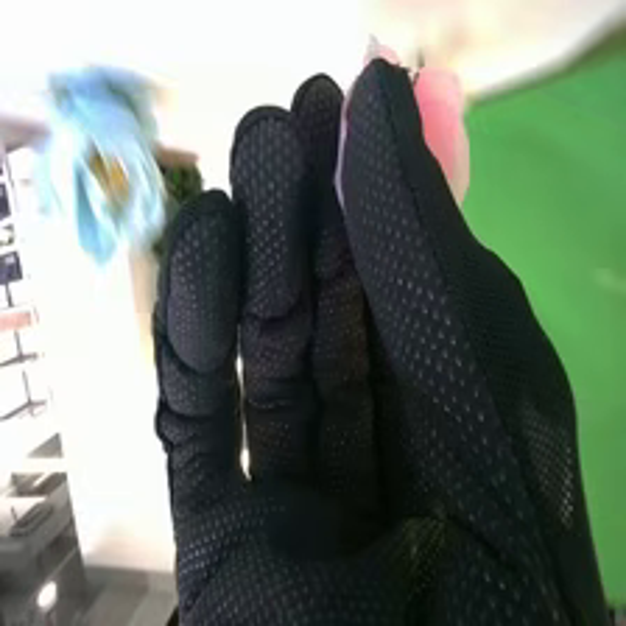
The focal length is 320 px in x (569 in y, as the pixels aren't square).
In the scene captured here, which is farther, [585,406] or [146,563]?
[146,563]

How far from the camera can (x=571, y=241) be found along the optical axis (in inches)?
39.59

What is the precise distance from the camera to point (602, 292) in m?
1.003

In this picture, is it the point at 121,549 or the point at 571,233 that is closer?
the point at 571,233

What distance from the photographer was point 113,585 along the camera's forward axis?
308.4 centimetres

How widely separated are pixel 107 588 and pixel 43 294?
167.7 centimetres

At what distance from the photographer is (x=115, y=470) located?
2.858 metres

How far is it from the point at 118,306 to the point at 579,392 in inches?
118.13

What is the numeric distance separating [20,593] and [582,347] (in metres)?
4.531

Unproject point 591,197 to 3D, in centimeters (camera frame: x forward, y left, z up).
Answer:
(97.0, -85.3, 19.9)

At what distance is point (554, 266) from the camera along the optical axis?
1031mm

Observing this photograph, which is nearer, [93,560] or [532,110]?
[532,110]

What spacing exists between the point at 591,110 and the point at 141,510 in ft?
11.081

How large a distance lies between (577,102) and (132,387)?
120.07 inches

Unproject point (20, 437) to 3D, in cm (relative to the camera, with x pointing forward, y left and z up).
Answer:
(366.5, 345.2, -83.3)

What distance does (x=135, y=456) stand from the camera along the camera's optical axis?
9.191ft

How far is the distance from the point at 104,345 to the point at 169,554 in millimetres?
1201

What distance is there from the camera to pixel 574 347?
105.2cm

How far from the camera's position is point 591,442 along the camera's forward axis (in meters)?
1.079

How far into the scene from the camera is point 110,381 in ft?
9.004

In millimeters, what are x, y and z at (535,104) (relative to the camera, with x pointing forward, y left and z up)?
(980, -686, 363)
